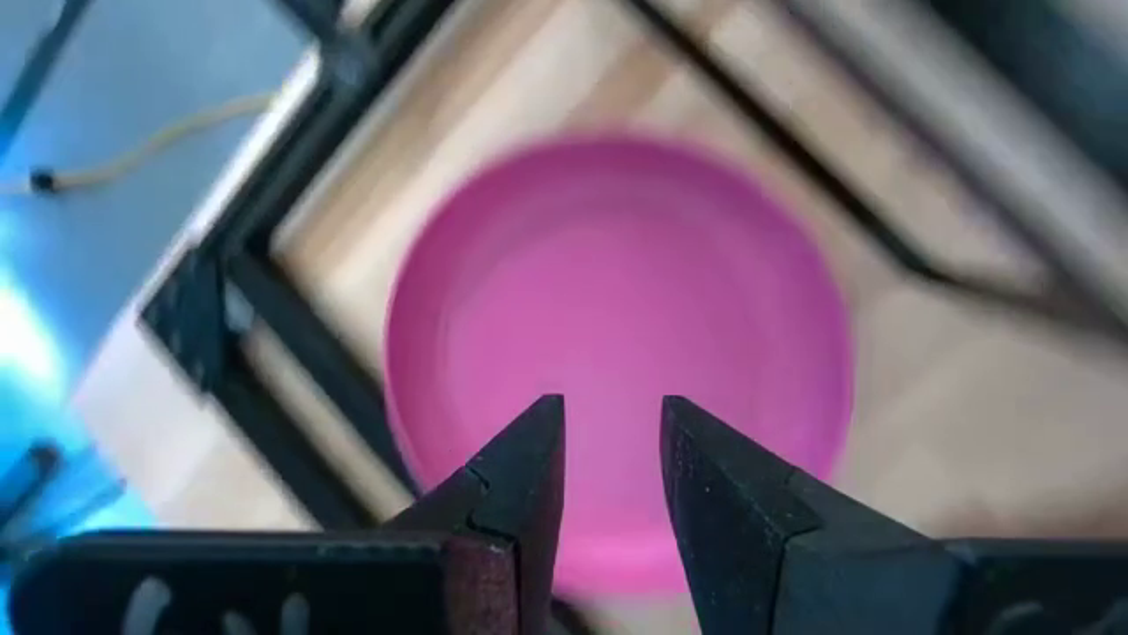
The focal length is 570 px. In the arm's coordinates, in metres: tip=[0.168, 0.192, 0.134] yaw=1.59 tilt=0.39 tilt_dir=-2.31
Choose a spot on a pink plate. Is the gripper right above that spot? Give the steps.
Pink plate: at (615, 336)
Where the gripper would land: (688, 340)
Error right in the picture ≈ -0.031 m
Error up in the picture ≈ 0.001 m
Picture right, in the arm's axes = (cos(yaw), sin(yaw)) = (cos(1.59), sin(1.59)) = (-0.019, 1.000)
Picture up, in the arm's axes = (-sin(yaw), cos(yaw)) = (-1.000, -0.019)
Move = error right × picture right + error up × picture up = -0.031 × (-0.019, 1.000) + 0.001 × (-1.000, -0.019) = (0.000, -0.031) m
Target = tip + move = (0.168, 0.192) + (0.000, -0.031) = (0.168, 0.161) m
Distance to move = √(0.000² + (-0.031)²) = 0.031 m
Lined up (within 0.02 m)? 0.031 ≥ 0.02, so no
